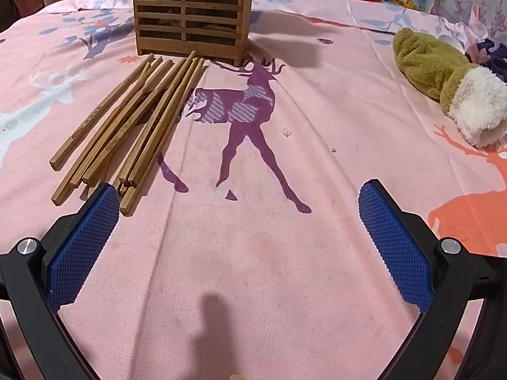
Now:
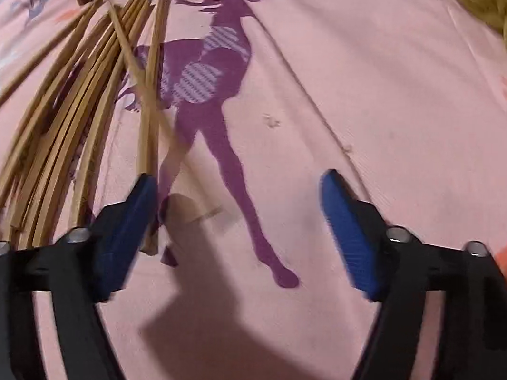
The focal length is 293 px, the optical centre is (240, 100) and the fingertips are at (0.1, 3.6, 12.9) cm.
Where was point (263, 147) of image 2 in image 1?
[285, 145]
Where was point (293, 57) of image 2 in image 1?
[301, 105]
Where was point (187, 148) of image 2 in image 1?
[239, 143]
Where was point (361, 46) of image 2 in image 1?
[340, 104]
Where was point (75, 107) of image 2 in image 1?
[155, 115]
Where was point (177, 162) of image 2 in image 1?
[233, 149]
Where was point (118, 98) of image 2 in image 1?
[188, 114]
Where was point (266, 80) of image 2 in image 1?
[285, 114]
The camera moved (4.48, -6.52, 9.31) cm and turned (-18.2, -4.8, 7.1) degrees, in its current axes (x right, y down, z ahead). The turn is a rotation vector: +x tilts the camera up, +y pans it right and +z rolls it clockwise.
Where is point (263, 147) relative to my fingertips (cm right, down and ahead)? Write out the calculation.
Same point in image 1: (285, 145)
Lens distortion: small
Corrected for the turn = (285, 145) rotated by (18.2, 4.8, -7.1) degrees = (310, 44)
Parallax in y = 44 - 147 = -103 px
Pixels from centre = 44 - 100 = -56 px
Depth = (focal length × move down - pixels from centre × move ahead) / parallax = (293 × (-6.52) - (-56) × 9.31) / (-103) = (-1910.36 - (-521.36)) / (-103) = -1389 / (-103) = 13.5 cm
Right of the camera = (x - centre x) × depth / focal length = (263 - 240) × 13.5 / 293 = 1.1 cm
Down from the camera = (y - centre y) × depth / focal length = (147 - 100) × 13.5 / 293 = 2.2 cm
Offset = (right, down, depth) - fingertips = (1.1, 2.2, 13.5) - (0.1, 3.6, 12.9) = (1.0, -1.4, 0.6) cm
Between the fingers? maybe
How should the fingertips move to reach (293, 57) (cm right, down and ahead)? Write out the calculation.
Same point in image 1: (301, 105)
Lens distortion: small
Corrected for the turn = (301, 105) rotated by (18.2, 4.8, -7.1) degrees = (325, -2)
Parallax in y = -2 - 57 = -59 px
Pixels from centre = -2 - 100 = -102 px
Depth = (focal length × move down - pixels from centre × move ahead) / parallax = (293 × (-6.52) - (-102) × 9.31) / (-59) = (-1910.36 - (-949.62)) / (-59) = -960.74 / (-59) = 16.3 cm
Right of the camera = (x - centre x) × depth / focal length = (293 - 240) × 16.3 / 293 = 2.9 cm
Down from the camera = (y - centre y) × depth / focal length = (57 - 100) × 16.3 / 293 = -2.4 cm
Offset = (right, down, depth) - fingertips = (2.9, -2.4, 16.3) - (0.1, 3.6, 12.9) = (2.8, -6.0, 3.4) cm
Between the fingers? no
